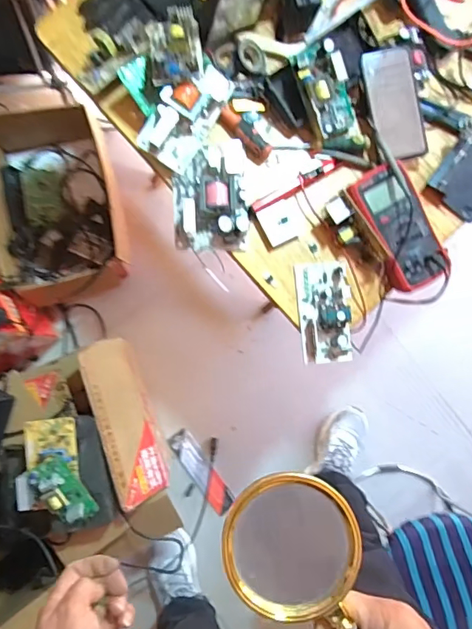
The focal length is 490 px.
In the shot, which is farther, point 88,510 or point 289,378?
point 289,378

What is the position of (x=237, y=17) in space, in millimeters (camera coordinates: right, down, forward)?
(2, -434, 711)

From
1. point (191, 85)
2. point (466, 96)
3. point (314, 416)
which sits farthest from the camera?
point (314, 416)

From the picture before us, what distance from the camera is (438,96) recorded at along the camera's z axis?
30.33 inches

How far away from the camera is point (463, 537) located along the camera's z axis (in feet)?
3.076

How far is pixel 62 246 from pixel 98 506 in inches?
25.28

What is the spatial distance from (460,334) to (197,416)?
743 millimetres

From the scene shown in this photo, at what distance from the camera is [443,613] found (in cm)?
91.0

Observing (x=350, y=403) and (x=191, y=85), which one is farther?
(x=350, y=403)

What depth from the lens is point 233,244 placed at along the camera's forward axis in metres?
0.715

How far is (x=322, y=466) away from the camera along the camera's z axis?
1142 millimetres

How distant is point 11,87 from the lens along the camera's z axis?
1225 millimetres

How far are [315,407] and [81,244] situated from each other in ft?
2.311

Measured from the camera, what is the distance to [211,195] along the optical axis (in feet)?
2.241

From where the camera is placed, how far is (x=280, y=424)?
1236mm

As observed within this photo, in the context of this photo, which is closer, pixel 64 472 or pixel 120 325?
pixel 64 472

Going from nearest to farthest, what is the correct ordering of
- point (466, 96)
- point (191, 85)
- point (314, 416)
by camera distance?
point (191, 85), point (466, 96), point (314, 416)

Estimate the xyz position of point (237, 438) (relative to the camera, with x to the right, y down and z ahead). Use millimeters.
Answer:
(3, 314, 1231)

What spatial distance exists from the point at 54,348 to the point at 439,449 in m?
1.022

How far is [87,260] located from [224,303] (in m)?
0.353

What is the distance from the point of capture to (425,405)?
127.2 centimetres

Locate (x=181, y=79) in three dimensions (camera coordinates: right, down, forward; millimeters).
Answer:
(-74, -322, 667)

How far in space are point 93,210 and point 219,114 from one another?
573mm
